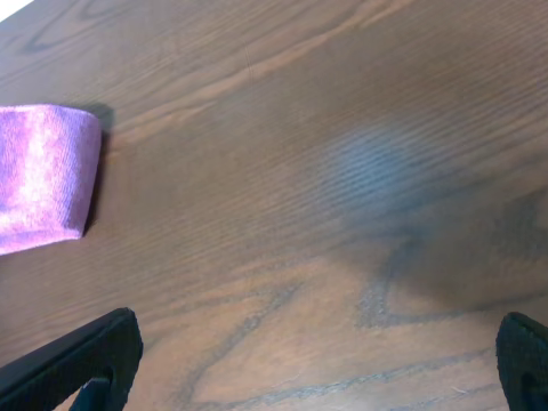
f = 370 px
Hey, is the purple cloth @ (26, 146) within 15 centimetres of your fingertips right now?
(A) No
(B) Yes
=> A
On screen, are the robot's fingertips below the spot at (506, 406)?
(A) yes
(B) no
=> B
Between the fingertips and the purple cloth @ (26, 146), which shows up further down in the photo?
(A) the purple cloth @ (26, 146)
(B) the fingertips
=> B
